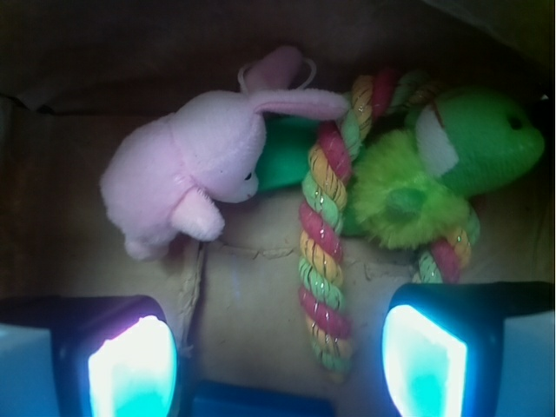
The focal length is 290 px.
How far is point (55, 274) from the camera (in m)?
0.145
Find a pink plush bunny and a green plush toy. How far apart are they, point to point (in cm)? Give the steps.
Pink plush bunny: pixel (194, 156), depth ≈ 9.3 cm
Green plush toy: pixel (472, 141), depth ≈ 7.9 cm
Gap in the image plane ≈ 8.2 cm
Depth gap = 9.3 - 7.9 = 1.4 cm
Distance = √(gap in the image plane² + depth gap²) = √(8.2² + 1.4²) = 8.3 cm
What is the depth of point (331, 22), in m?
0.098
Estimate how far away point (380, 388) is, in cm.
12.7
